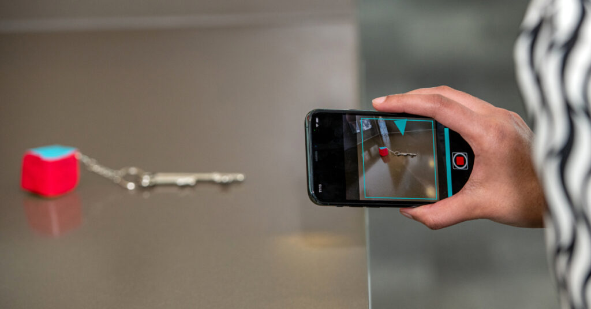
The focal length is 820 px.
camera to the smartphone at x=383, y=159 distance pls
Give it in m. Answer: 0.619
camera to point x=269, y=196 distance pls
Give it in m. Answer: 0.810
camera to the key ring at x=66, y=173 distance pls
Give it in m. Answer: 0.807
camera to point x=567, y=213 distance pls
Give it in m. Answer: 0.410
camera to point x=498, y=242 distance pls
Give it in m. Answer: 0.719
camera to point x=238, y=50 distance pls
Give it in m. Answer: 1.116
